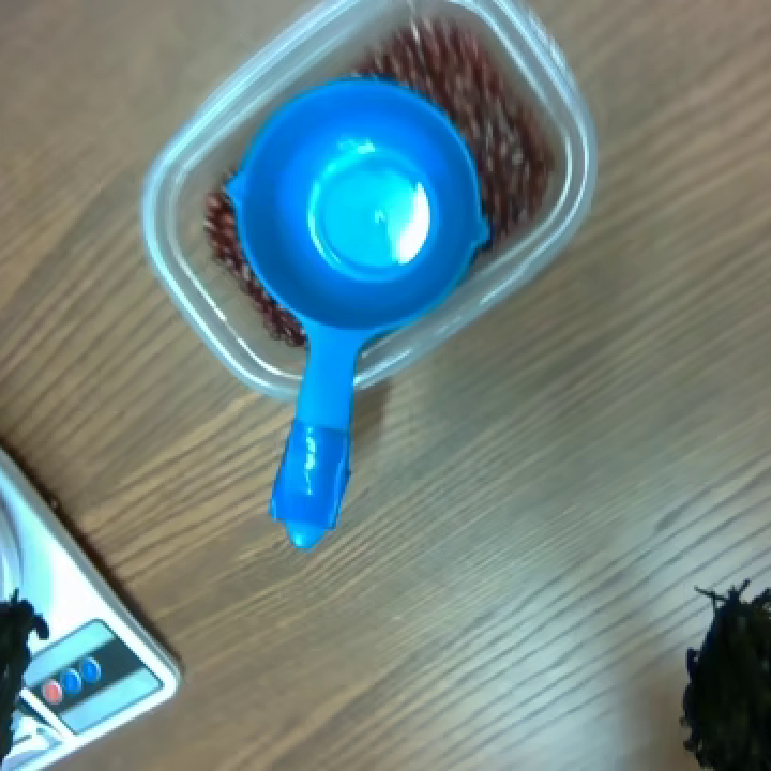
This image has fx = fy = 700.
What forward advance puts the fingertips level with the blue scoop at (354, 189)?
21.1 cm
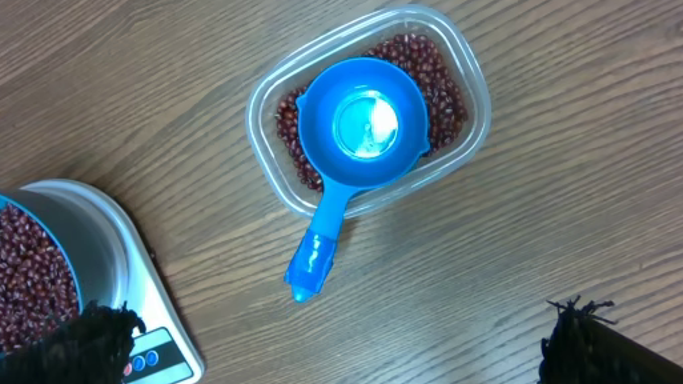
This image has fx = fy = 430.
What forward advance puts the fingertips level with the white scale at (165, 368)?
20.6 cm
